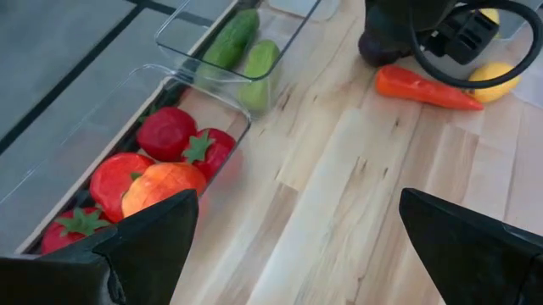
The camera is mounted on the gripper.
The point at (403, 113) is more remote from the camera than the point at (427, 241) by 291 millimeters.
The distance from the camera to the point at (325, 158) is 359 millimeters.
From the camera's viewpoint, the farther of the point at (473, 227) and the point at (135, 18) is the point at (135, 18).
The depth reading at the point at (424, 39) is 315 millimeters.
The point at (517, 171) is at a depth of 337 millimeters.
